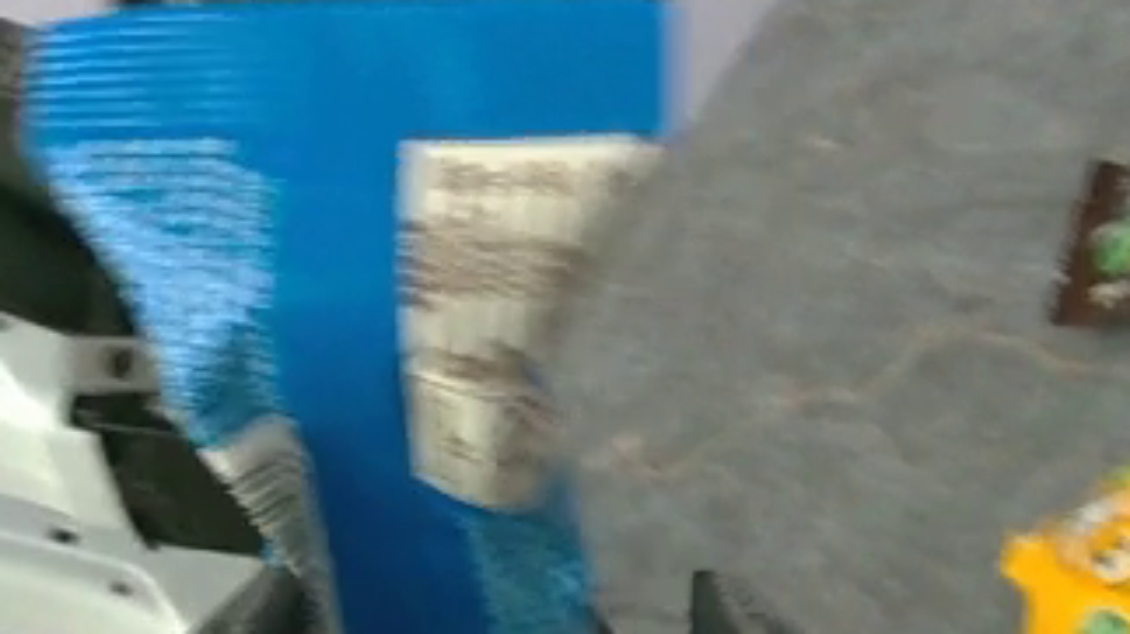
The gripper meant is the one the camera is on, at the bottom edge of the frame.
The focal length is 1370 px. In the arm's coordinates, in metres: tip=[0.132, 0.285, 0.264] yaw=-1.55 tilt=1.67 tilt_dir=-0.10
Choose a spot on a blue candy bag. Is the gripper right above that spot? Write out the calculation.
Blue candy bag: at (341, 197)
Spot straight below the gripper: (501, 604)
Offset right in the image ≈ 0.023 m (measured in the arm's xy plane; from this camera angle, the point appears left of the landing spot)
Offset up in the image ≈ 0.012 m
Image right, in the arm's axes = (cos(yaw), sin(yaw)) = (cos(-1.55), sin(-1.55)) = (0.021, -1.000)
Image up, in the arm's axes = (-sin(yaw), cos(yaw)) = (1.000, 0.021)
Move = offset right × image right + offset up × image up = 0.023 × (0.021, -1.000) + 0.012 × (1.000, 0.021) = (0.012, -0.023) m
Goal = tip + move = (0.132, 0.285) + (0.012, -0.023) = (0.144, 0.262) m
Distance to move = √(0.012² + (-0.023)²) = 0.026 m
Lined up (within 0.02 m)? 0.026 ≥ 0.02, so no
